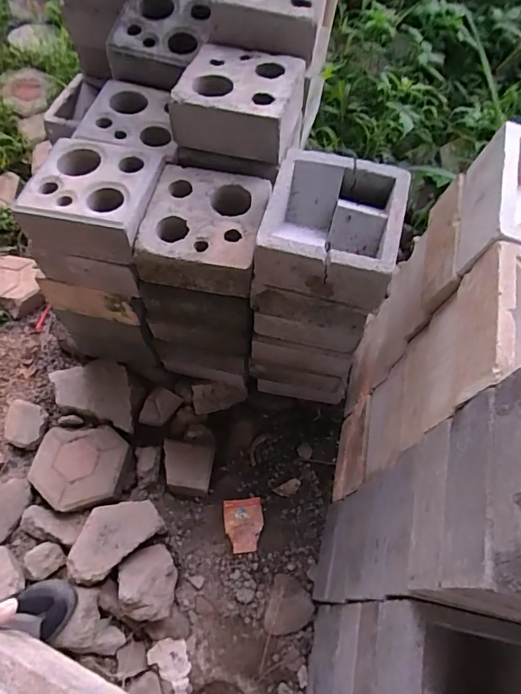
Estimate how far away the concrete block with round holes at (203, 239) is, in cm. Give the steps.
Opposite edges: (141, 222), (255, 242)
Real size ≈ 20.5 cm
Apparent size = √((255 - 141)² + (242 - 222)²) = 116 px
Focal length ≈ 480 px
Distance = focal length · real size / apparent size = 480 · 20.5 / 116 = 84.8 cm
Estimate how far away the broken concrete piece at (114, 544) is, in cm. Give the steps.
Opposite edges: (68, 573), (154, 505)
Real size ≈ 23.2 cm
Apparent size = √((154 - 68)² + (573 - 505)²) = 110 px
Distance = focal length · real size / apparent size = 480 · 23.2 / 110 = 101.2 cm
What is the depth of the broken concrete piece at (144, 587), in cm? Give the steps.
Opposite edges: (150, 546), (150, 621)
Real size ≈ 15.5 cm
Apparent size = 621 - 546 = 75 px
Distance = focal length · real size / apparent size = 480 · 15.5 / 75 = 99.2 cm
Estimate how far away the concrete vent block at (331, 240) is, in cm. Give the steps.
Opposite edges: (346, 157), (321, 298)
Real size ≈ 22.9 cm
Apparent size = √((346 - 321)² + (298 - 157)²) = 143 px
Distance = focal length · real size / apparent size = 480 · 22.9 / 143 = 76.9 cm
